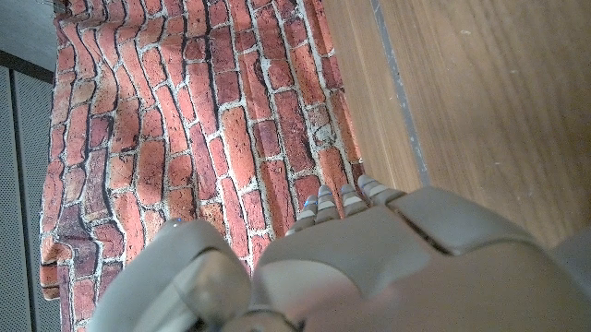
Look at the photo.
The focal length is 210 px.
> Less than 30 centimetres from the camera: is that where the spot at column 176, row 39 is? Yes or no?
no
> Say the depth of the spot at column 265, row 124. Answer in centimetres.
around 49.3 centimetres
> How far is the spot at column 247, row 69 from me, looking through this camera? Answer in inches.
around 20.9 inches
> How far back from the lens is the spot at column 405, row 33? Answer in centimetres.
around 20.2 centimetres
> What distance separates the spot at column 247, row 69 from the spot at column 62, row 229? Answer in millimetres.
around 573 millimetres
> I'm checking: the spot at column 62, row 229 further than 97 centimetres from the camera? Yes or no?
no
